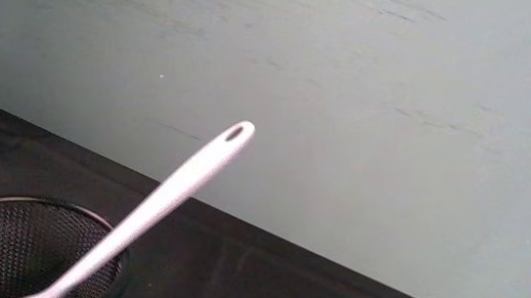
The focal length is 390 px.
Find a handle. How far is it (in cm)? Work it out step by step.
Location: (201, 166)
Edges: (48, 294), (252, 125)
Apparent size = sqrt((252 - 48)^2 + (294 - 125)^2) = 265 px
Physical size ≈ 12.9 cm
Depth = focal length * physical size / apparent size = 390 * 12.9 / 265 = 19.0 cm
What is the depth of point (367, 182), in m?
0.694
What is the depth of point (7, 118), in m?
0.467
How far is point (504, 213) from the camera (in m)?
0.644
